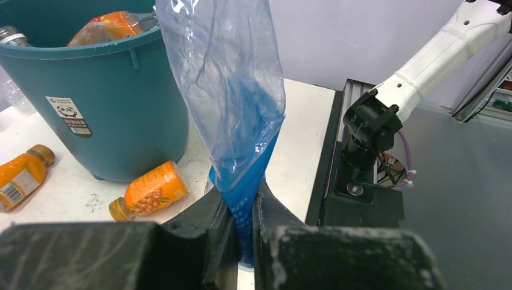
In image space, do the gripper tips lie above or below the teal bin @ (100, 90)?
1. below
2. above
1. below
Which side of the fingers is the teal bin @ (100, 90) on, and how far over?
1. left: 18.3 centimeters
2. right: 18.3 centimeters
1. left: 18.3 centimeters
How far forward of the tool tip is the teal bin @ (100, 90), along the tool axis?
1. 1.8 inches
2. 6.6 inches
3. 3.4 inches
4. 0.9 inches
2. 6.6 inches
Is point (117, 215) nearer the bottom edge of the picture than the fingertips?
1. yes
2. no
1. yes
